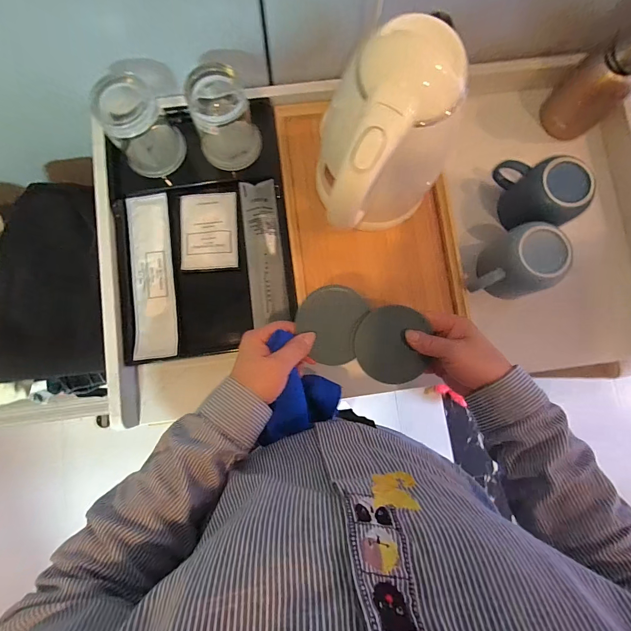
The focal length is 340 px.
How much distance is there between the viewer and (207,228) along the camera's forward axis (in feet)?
1.459

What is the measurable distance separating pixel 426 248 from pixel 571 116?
25.1cm

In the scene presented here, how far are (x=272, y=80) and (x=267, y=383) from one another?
1.281 ft

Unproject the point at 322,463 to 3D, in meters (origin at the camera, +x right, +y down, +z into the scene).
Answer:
(0.007, 0.153, 0.352)

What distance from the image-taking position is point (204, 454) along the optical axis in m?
0.287

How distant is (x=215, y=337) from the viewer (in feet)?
1.568

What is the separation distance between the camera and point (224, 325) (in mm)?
480

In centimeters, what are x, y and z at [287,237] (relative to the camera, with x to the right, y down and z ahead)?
(-3.7, -10.0, 45.0)

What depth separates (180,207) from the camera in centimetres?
44.9

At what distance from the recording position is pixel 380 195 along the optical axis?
0.386 meters

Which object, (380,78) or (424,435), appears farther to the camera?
(424,435)

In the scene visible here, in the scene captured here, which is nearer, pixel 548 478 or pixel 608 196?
pixel 548 478

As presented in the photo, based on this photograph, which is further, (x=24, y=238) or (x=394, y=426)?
(x=394, y=426)

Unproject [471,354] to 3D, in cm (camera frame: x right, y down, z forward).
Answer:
(14.2, 3.6, 31.5)

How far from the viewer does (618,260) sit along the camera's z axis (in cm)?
46.4

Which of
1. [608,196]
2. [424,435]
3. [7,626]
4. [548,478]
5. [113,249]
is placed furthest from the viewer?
[424,435]

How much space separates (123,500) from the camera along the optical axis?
277mm

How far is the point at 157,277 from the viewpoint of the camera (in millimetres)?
434

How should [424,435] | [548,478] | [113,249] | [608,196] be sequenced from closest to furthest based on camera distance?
[548,478] → [113,249] → [608,196] → [424,435]

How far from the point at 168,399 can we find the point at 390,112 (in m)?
0.394

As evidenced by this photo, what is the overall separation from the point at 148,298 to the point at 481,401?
39.4 centimetres

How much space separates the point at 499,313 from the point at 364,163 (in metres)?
0.377

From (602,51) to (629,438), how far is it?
143.5 cm
